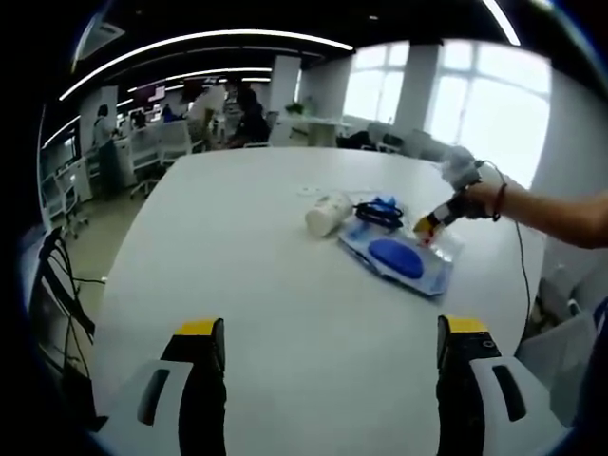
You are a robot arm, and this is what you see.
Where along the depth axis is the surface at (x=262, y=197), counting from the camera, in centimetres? Its depth is about 49 centimetres.
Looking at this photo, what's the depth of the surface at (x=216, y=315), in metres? It's about 0.21 metres away.
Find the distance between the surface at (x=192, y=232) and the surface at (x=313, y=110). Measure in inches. I get 233 inches.
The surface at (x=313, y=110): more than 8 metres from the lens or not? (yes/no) No
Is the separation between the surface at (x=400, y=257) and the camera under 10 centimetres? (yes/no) No
